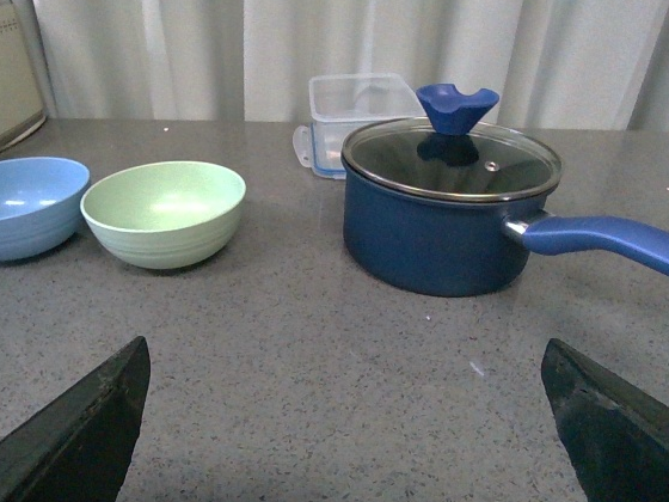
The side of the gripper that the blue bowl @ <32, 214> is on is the left.
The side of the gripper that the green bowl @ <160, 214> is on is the left.
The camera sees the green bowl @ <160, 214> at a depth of forty-five centimetres.
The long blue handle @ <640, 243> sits twenty-three centimetres from the gripper's fingertips.
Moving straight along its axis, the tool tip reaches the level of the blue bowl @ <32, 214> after twenty-five centimetres.
